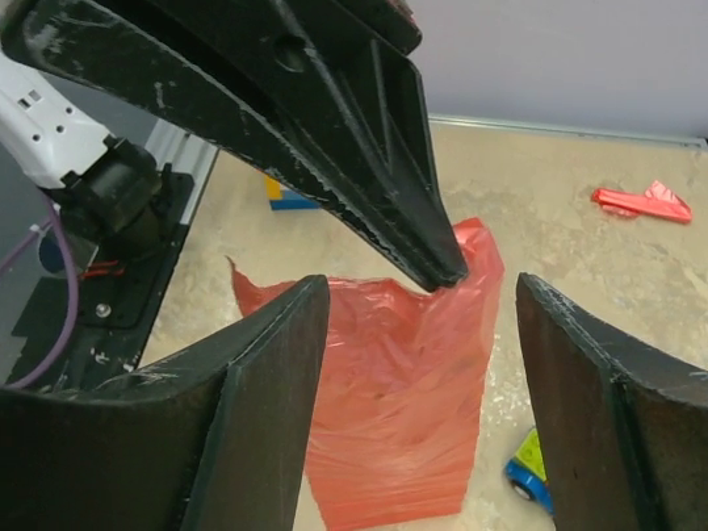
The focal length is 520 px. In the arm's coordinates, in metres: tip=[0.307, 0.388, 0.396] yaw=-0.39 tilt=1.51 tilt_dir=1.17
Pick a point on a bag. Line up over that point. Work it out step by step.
Bag: at (409, 337)
Where the gripper would land: (418, 310)
Offset right in the image: about -0.002 m
Offset up in the image: about -0.005 m
Image right, in the arm's axes = (cos(yaw), sin(yaw)) = (cos(-0.39), sin(-0.39)) = (0.925, -0.380)
Image up, in the arm's axes = (-sin(yaw), cos(yaw)) = (0.380, 0.925)
Move = offset right * image right + offset up * image up = -0.002 * (0.925, -0.380) + (-0.005) * (0.380, 0.925) = (-0.004, -0.004) m
New position = tip + move = (0.307, 0.388) + (-0.004, -0.004) = (0.303, 0.384) m
Length of the move = sqrt((-0.004)^2 + (-0.004)^2) = 0.006 m
Lined up before moving (within 0.02 m)? 0.006 < 0.02, so yes
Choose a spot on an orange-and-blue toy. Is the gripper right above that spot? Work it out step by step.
Orange-and-blue toy: at (526, 468)
Where the gripper would land: (418, 310)
Offset right in the image: about 0.114 m
Offset up in the image: about 0.017 m, ignoring height (the point only appears below the landing spot because of the viewpoint)
Image right, in the arm's axes = (cos(yaw), sin(yaw)) = (cos(-0.39), sin(-0.39)) = (0.925, -0.380)
Image up, in the arm's axes = (-sin(yaw), cos(yaw)) = (0.380, 0.925)
Move = offset right * image right + offset up * image up = 0.114 * (0.925, -0.380) + 0.017 * (0.380, 0.925) = (0.112, -0.028) m
New position = tip + move = (0.307, 0.388) + (0.112, -0.028) = (0.419, 0.360) m
Length of the move = sqrt(0.112^2 + (-0.028)^2) = 0.115 m
Lined up (within 0.02 m)? 0.115 >= 0.02, so no
